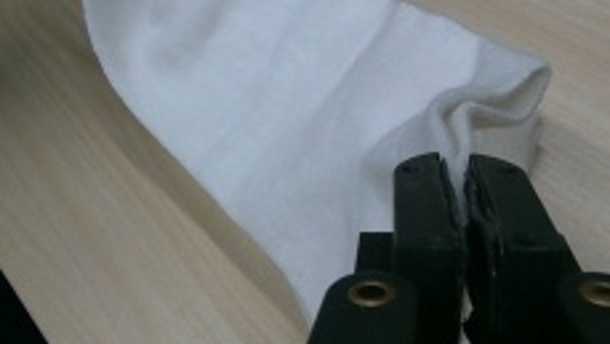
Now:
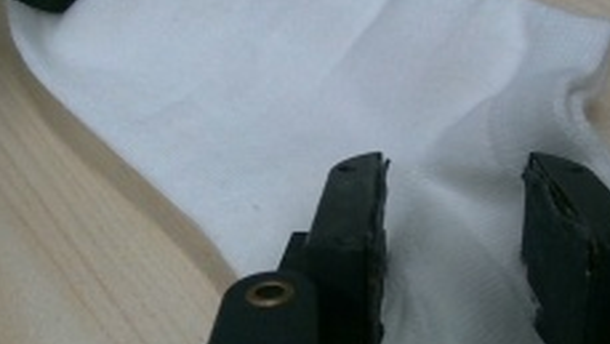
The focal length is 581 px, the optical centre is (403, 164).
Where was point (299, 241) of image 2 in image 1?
on the gripper
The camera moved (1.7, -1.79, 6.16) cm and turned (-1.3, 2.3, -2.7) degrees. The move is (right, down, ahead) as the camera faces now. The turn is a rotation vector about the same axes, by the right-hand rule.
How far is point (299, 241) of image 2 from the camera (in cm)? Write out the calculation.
Match in image 1: it moves with the camera, so can't triangulate
Depth ≈ 7.8 cm
